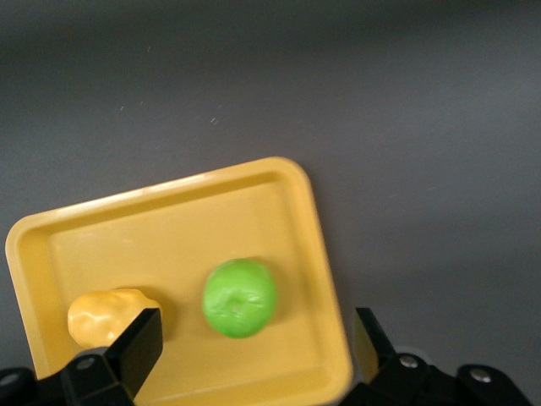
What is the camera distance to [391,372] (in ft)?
0.33

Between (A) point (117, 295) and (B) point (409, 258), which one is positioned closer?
(A) point (117, 295)

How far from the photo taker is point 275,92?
35.5 cm

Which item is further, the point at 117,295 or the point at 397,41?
the point at 397,41

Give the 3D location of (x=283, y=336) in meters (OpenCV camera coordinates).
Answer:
(0.012, 0.144, 0.355)

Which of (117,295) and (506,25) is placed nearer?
(117,295)

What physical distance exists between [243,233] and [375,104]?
0.20 m

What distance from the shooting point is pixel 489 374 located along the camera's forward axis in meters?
0.10

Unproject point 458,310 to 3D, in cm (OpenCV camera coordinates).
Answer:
(20.5, 11.8, 35.8)

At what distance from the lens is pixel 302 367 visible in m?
0.35

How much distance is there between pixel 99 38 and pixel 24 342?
34.8cm

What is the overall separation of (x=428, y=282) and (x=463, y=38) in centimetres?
26.9

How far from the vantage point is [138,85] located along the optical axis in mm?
355

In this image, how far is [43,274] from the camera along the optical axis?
0.35 meters

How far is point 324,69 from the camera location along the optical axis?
35.4 centimetres

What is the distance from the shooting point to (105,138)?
0.36 m

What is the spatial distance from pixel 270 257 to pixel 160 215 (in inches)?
5.08

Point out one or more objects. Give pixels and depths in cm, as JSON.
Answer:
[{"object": "tray", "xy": [170, 229], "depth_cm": 35.6}, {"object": "apple", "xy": [241, 296], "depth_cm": 29.5}, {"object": "potato", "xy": [106, 315], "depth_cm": 30.8}]
